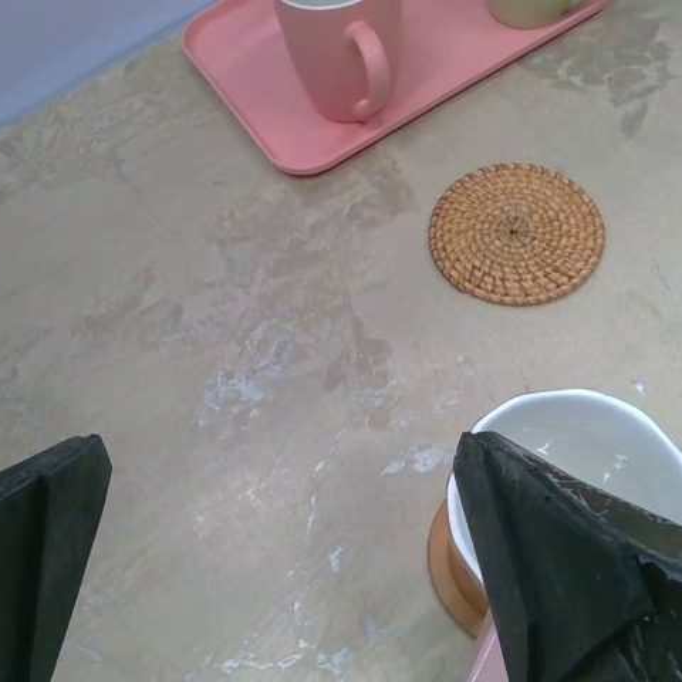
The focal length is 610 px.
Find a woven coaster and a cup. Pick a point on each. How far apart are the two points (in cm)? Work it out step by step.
Woven coaster: at (517, 223), depth: about 39.0 cm
Cup: at (343, 34), depth: about 37.1 cm
Offset across the image: about 15.9 cm
Depth offset = 39.0 - 37.1 = 1.9 cm
Distance = sqrt(offset across the image^2 + depth offset^2) = sqrt(15.9^2 + 1.9^2) = 16.0 cm
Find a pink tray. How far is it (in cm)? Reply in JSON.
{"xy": [459, 46], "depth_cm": 46.8}
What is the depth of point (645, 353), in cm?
34.3
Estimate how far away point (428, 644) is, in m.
0.301
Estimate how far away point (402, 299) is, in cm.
38.6
